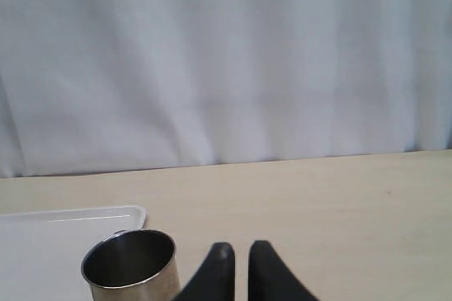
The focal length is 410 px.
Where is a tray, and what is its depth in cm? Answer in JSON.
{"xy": [24, 258], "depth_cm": 51.3}
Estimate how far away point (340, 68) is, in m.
0.641
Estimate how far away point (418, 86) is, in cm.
65.2
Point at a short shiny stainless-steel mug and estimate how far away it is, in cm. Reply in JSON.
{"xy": [130, 269], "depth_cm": 40.9}
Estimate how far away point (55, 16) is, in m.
0.621
